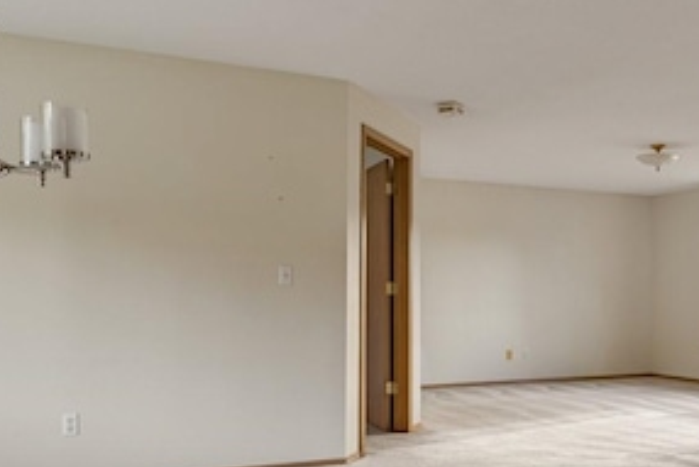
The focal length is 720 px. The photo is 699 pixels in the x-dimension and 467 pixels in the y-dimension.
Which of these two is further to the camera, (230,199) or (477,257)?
(477,257)

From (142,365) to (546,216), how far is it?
584 cm

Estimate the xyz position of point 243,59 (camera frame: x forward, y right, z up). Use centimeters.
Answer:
(429, -58, 97)

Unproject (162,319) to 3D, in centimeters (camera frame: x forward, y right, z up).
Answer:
(415, -103, -49)

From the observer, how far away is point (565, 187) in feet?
28.3

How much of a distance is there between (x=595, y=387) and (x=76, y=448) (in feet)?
19.1

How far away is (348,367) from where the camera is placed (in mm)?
4511

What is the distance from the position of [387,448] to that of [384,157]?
7.46 ft

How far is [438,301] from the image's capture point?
806 centimetres

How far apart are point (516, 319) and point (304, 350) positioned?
4626 mm

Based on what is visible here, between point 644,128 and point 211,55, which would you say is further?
point 644,128

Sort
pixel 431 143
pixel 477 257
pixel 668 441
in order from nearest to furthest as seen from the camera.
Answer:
pixel 668 441
pixel 431 143
pixel 477 257

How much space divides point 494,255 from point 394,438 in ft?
12.0

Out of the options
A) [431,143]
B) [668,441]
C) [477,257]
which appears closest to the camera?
[668,441]

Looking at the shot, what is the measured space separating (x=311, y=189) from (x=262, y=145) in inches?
15.2

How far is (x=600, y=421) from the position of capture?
572 cm

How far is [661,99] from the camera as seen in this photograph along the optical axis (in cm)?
479

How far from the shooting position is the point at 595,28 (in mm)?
3601

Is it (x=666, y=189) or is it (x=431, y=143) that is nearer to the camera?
(x=431, y=143)

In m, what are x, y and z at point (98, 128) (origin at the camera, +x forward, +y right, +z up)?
(4.14, -1.34, 0.55)

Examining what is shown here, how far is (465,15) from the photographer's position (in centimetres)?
351

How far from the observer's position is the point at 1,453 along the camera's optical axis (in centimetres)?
386

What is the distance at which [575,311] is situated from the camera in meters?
8.74
